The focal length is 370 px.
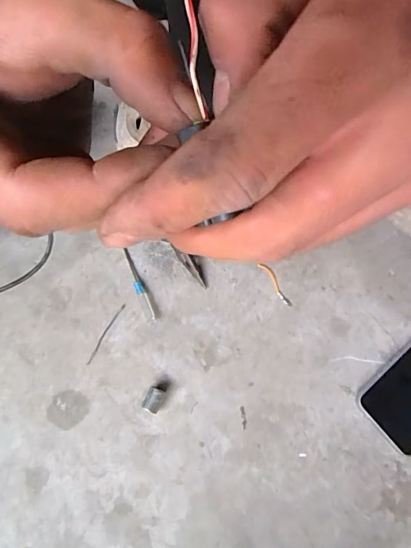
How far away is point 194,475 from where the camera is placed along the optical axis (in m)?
0.391

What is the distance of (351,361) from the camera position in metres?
0.423

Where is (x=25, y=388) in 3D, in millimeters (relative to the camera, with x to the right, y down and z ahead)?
(-197, 125, 409)

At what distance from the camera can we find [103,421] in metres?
0.404

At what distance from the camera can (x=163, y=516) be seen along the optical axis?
380mm

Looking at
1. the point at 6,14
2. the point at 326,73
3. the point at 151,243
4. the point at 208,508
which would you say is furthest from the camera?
the point at 151,243

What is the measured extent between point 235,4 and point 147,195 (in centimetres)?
5.1

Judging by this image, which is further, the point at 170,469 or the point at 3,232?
the point at 3,232

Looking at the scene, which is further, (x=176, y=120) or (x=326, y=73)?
(x=176, y=120)

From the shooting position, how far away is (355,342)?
0.431 meters

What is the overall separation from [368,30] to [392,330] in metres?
0.427

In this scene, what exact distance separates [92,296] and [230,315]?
16.4 centimetres

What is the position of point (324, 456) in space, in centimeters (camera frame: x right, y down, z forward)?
(12.8, 19.5, 39.9)

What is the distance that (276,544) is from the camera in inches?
14.86

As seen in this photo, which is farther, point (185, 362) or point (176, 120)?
point (185, 362)

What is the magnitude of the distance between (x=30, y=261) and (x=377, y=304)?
42.0cm

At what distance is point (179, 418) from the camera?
15.98 inches

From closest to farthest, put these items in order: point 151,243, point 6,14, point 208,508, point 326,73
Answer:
point 326,73 < point 6,14 < point 208,508 < point 151,243

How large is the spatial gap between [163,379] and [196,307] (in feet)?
0.293

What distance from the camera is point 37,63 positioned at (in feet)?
0.362

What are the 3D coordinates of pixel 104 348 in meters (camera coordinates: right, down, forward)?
(-0.115, 0.084, 0.424)

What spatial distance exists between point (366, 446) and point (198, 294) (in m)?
0.246

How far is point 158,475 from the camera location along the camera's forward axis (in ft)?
1.279
